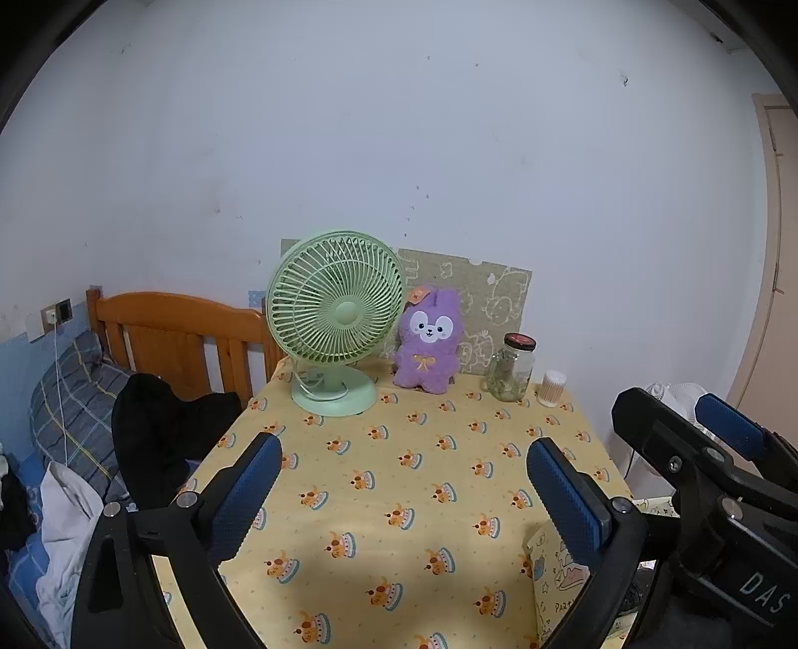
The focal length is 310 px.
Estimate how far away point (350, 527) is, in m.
0.330
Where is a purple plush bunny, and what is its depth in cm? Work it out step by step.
Location: (430, 327)
Edges: (424, 390), (435, 289)
Size in the image = sqrt((435 - 424)^2 + (390 - 289)^2) = 102 px
Real size: about 22.0 cm
Depth = focal length * real size / size in the image = 310 * 22.0 / 102 = 66.9 cm
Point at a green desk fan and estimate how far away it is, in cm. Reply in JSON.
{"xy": [336, 291], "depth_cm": 41.6}
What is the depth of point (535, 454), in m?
0.101
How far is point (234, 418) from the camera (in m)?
0.786
